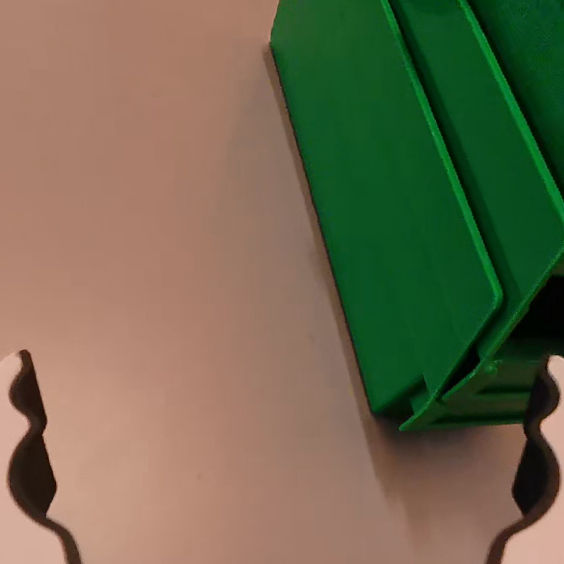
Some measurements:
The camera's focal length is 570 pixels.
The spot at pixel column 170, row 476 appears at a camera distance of 8 inches.
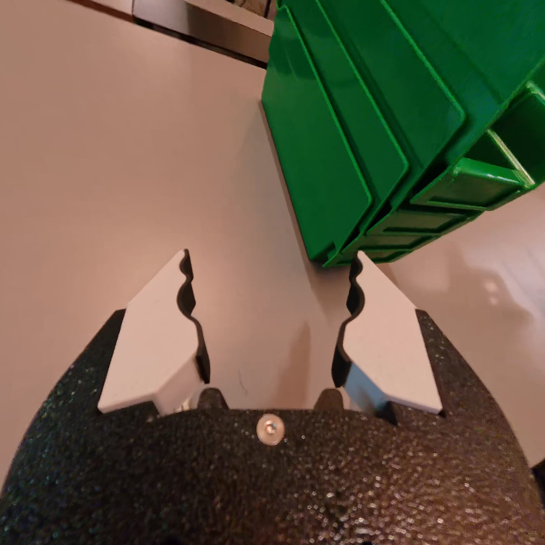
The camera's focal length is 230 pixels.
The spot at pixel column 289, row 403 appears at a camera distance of 7 inches.
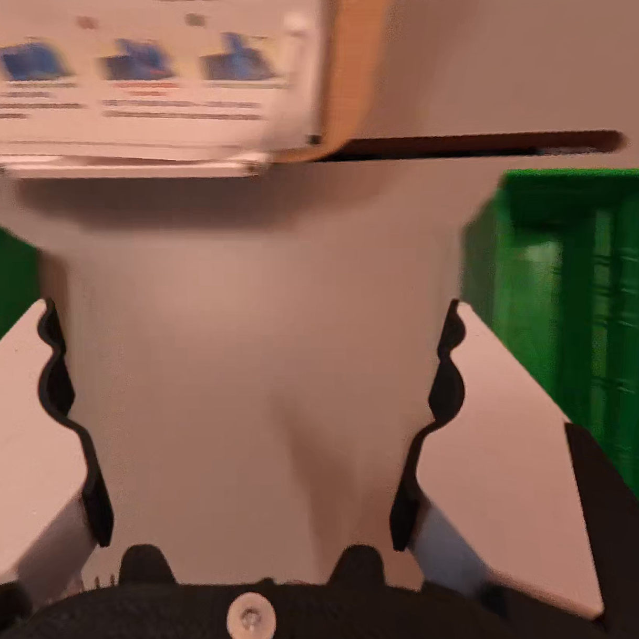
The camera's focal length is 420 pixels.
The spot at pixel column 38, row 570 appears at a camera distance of 2 inches.
